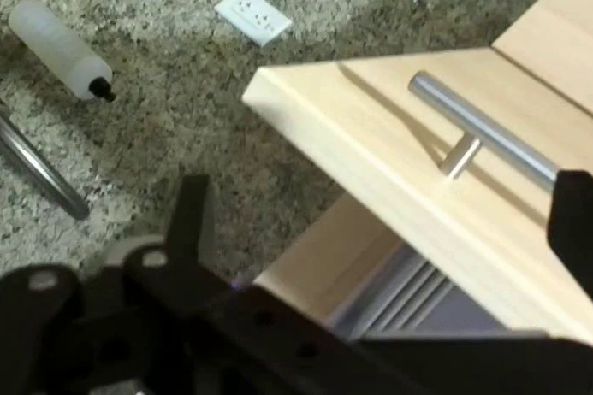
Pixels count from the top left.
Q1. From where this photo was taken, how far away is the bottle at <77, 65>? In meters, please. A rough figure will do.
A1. 0.86

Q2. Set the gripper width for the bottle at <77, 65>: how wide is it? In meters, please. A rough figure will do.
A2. 0.06

